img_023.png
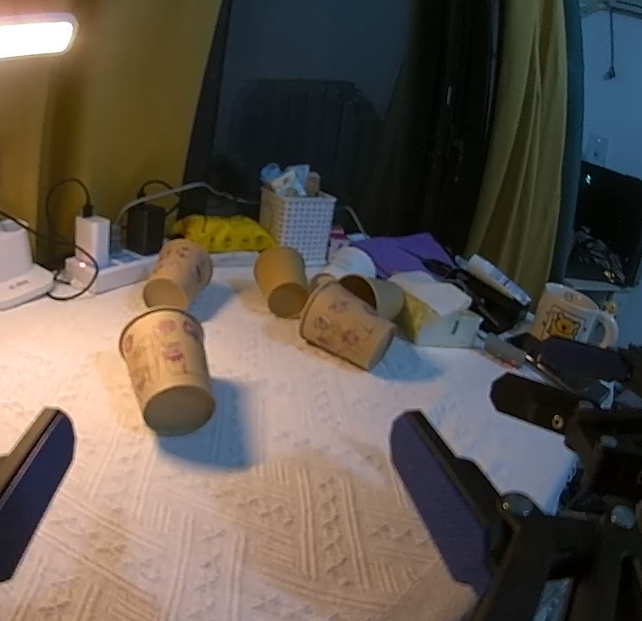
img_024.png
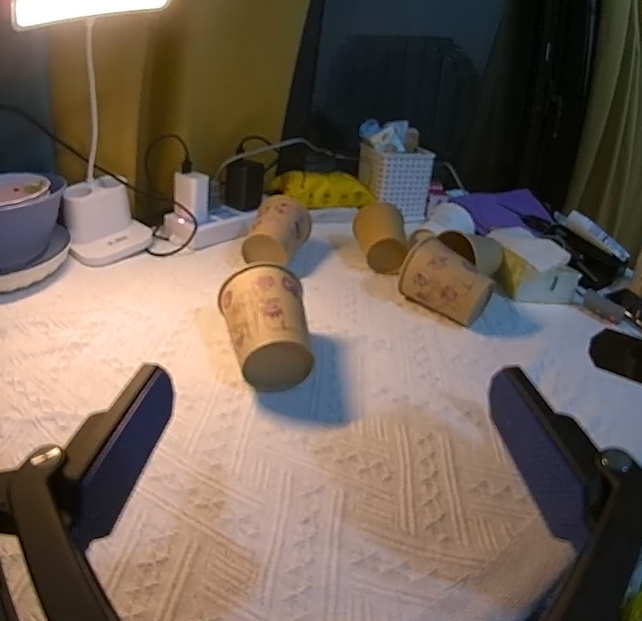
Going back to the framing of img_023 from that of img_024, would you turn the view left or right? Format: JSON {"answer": "right"}
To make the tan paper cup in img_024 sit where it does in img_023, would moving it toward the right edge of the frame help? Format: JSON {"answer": "no"}
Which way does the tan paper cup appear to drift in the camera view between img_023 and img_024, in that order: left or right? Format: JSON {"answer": "right"}
